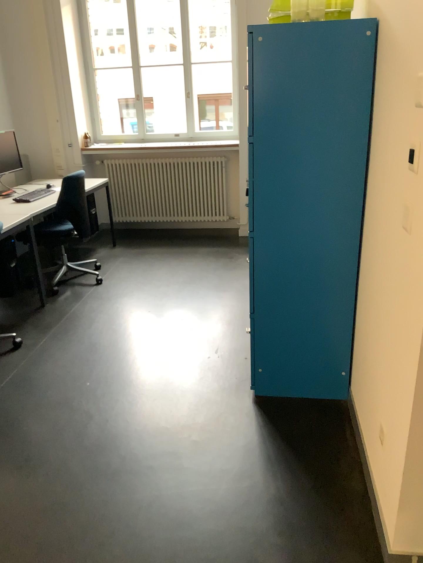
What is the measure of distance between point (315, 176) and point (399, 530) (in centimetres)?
136

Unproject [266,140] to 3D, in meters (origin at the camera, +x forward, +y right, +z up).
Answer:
(2.01, 0.24, 0.58)

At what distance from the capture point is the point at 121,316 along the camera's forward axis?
136 inches

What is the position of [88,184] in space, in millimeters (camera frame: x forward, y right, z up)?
(4578, -1192, 883)

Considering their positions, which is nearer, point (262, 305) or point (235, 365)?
point (262, 305)

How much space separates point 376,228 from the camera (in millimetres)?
1790

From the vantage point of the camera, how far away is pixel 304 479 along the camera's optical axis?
1.93m

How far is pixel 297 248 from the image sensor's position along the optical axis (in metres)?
2.17

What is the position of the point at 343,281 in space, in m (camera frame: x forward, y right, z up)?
(2.20, 0.62, -0.03)

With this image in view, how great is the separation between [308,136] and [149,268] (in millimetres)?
2669

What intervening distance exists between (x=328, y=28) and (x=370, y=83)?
0.27 metres

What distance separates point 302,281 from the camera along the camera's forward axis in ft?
7.31

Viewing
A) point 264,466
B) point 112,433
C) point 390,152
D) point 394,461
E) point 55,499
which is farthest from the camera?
point 112,433

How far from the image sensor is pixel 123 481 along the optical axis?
1956mm

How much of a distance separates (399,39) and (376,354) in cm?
107

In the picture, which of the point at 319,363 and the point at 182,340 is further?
the point at 182,340

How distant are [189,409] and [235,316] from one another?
112cm

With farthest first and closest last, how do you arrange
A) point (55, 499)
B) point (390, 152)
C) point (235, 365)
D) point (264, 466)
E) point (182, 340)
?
point (182, 340), point (235, 365), point (264, 466), point (55, 499), point (390, 152)

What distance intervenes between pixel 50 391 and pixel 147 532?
1125mm

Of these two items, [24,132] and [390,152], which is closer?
[390,152]

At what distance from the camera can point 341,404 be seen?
7.86ft

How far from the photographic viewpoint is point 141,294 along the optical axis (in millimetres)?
3836

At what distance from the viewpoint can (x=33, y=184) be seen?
4.61 meters
